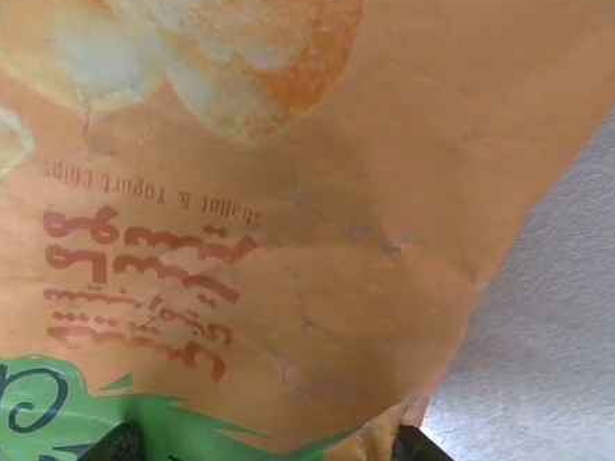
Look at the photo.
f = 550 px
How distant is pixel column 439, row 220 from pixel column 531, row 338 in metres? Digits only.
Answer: 0.035
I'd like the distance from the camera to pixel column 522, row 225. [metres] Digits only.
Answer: 0.093
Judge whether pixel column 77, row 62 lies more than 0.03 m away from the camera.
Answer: Yes.
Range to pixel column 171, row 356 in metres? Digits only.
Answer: 0.081
